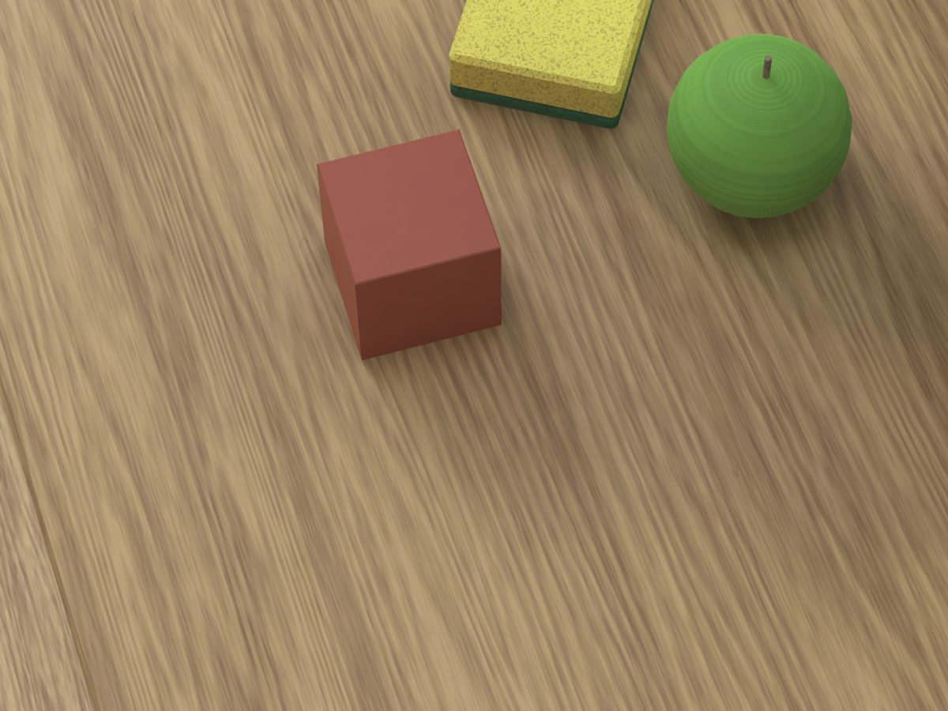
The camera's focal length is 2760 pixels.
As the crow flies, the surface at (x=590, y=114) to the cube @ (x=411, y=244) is 11.3 cm.
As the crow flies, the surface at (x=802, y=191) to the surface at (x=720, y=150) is 3.3 cm.
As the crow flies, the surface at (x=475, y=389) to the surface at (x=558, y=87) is 11.8 cm.
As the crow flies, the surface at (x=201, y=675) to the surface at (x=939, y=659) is 23.8 cm.
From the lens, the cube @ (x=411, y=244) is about 91.1 cm away.
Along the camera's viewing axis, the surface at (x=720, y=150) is 93.2 cm out.
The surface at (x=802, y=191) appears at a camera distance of 94.1 cm.
